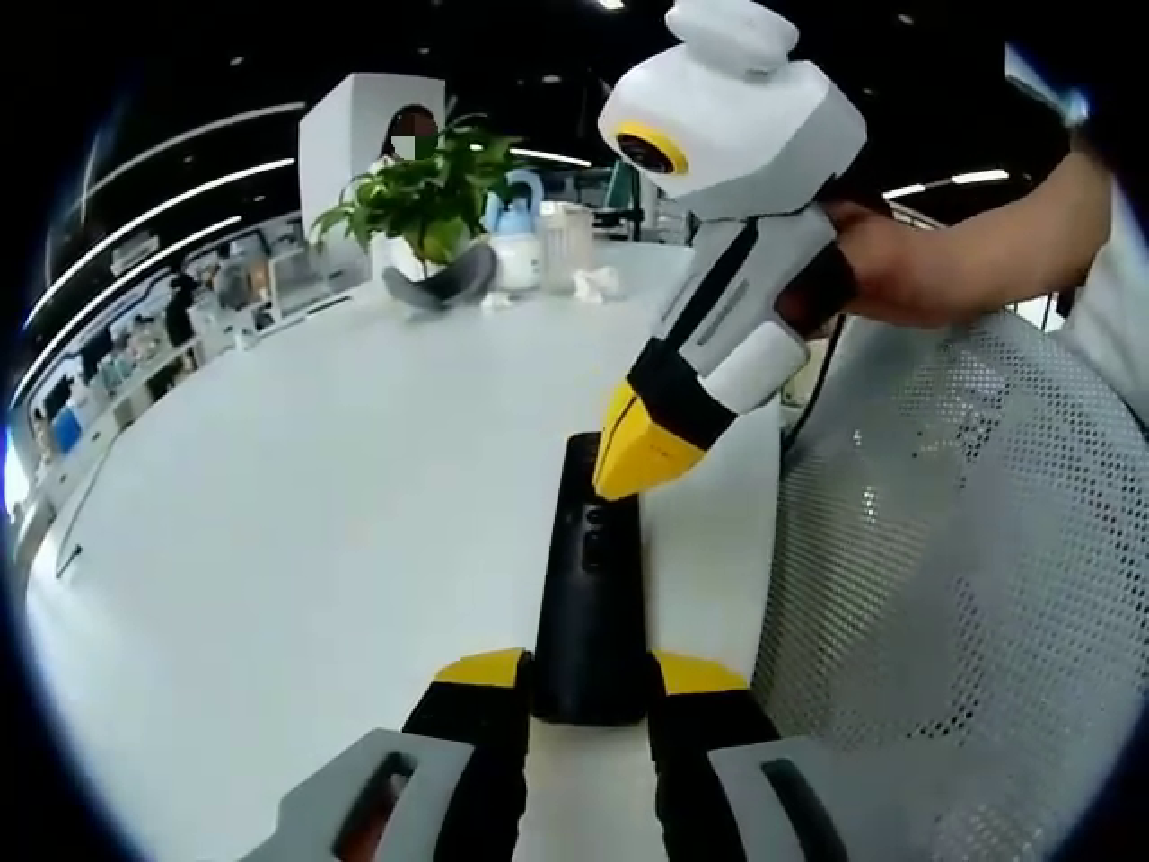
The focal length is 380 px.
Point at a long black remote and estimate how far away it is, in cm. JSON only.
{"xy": [593, 665], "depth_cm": 10.7}
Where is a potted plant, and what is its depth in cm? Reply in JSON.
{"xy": [424, 202], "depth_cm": 42.5}
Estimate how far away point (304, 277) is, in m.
1.80
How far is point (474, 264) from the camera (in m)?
0.50
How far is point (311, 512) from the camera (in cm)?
17.9
